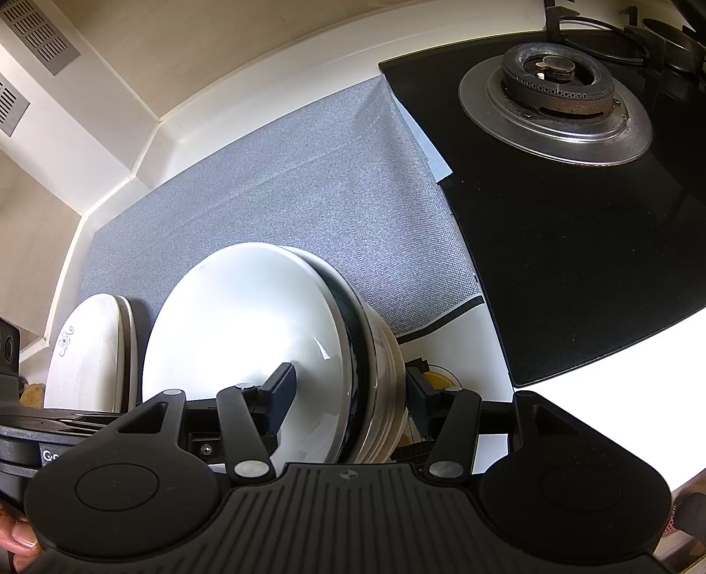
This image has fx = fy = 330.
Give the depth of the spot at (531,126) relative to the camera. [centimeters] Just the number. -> 22.6
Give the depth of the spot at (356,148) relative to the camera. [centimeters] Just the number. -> 29.2
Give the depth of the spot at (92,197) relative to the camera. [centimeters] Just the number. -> 39.3
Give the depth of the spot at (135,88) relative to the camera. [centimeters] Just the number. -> 38.2
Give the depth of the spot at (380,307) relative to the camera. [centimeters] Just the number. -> 22.1
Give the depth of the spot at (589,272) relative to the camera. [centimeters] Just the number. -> 17.1
